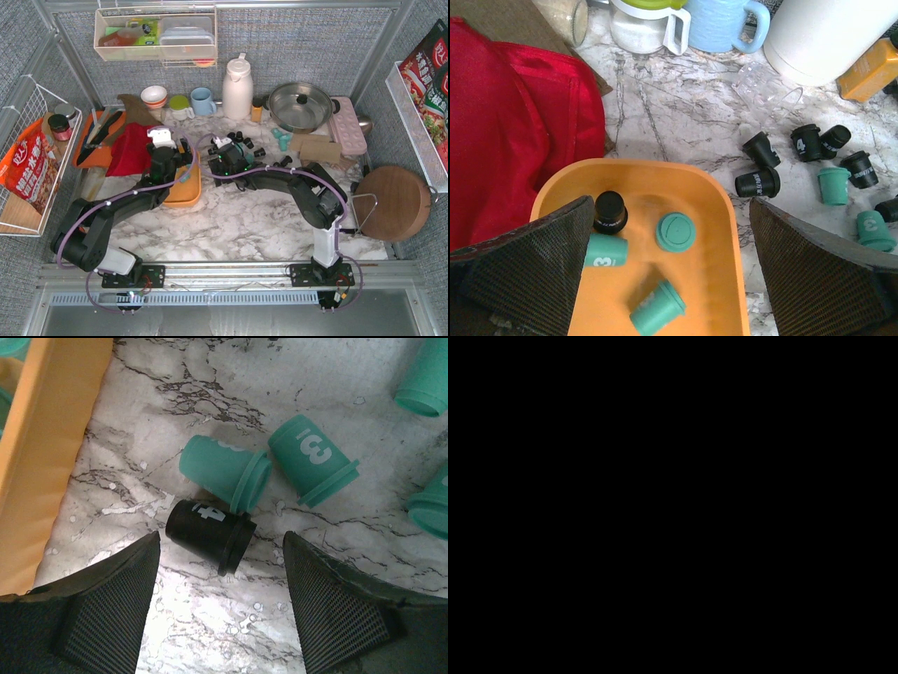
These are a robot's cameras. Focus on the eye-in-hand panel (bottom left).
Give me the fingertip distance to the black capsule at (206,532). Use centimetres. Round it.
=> Approx. 1 cm.
